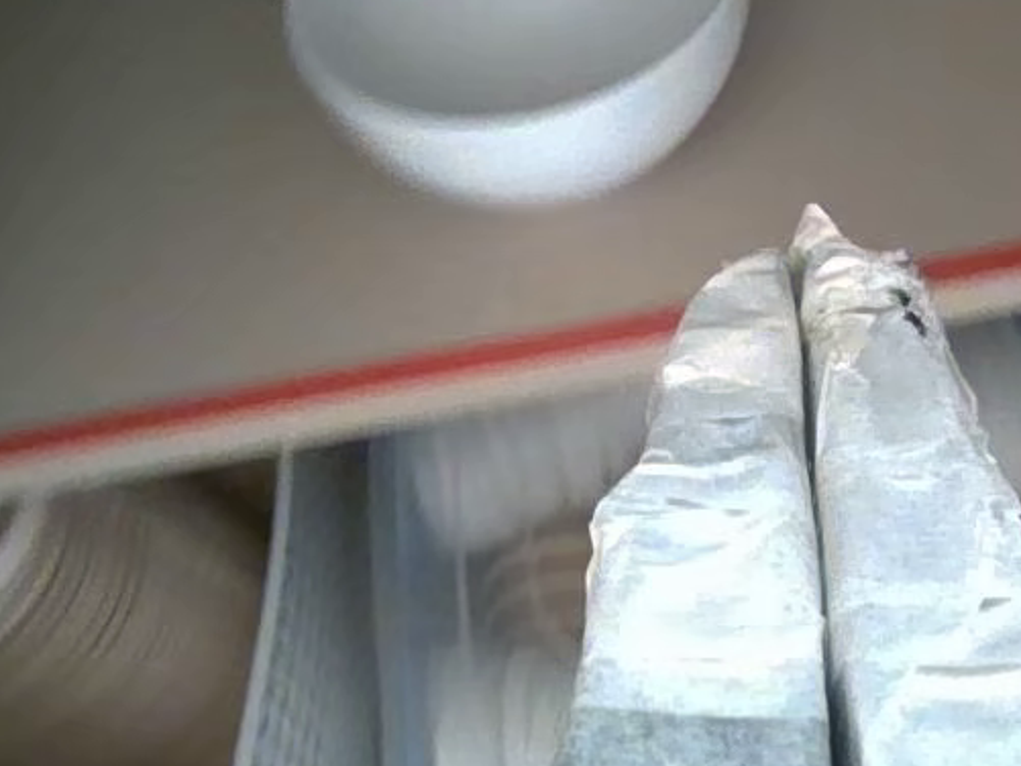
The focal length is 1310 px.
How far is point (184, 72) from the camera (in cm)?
41.6
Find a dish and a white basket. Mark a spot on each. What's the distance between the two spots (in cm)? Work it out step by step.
Dish: at (524, 5), depth ~ 37.1 cm
White basket: at (280, 758), depth ~ 56.5 cm
Difference across the image ~ 30.3 cm
Depth difference = 56.5 - 37.1 = 19.4 cm
Distance = sqrt(difference across the image**2 + depth difference**2) = sqrt(30.3**2 + 19.4**2) = 36.0 cm
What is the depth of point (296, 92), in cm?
40.2
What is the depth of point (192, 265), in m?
0.369
